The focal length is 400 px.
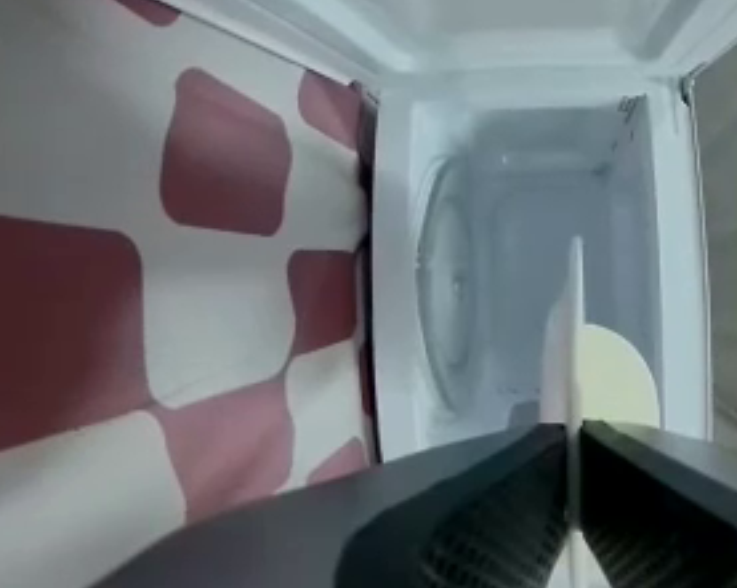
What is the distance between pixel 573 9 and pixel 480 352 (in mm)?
397

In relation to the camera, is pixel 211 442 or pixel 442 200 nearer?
pixel 211 442

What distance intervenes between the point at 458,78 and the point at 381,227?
0.394 ft

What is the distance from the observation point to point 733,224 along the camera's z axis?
347.3cm

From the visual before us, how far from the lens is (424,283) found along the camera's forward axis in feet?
1.01

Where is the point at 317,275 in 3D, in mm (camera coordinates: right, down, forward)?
(-32, -12, 277)

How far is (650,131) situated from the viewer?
0.709 feet

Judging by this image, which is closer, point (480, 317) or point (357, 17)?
point (357, 17)

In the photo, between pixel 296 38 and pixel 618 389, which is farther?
pixel 296 38

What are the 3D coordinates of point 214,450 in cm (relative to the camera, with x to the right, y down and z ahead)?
(-7.3, 7.1, 19.7)

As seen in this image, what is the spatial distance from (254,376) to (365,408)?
13.0 centimetres

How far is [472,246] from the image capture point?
0.44 metres

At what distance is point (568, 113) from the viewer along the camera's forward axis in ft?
0.97

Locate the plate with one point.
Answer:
(573, 307)

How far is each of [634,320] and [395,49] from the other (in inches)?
15.26

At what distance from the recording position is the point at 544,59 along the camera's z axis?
207mm

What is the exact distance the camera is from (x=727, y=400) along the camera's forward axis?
151.83 inches

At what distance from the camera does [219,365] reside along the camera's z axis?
0.20 meters
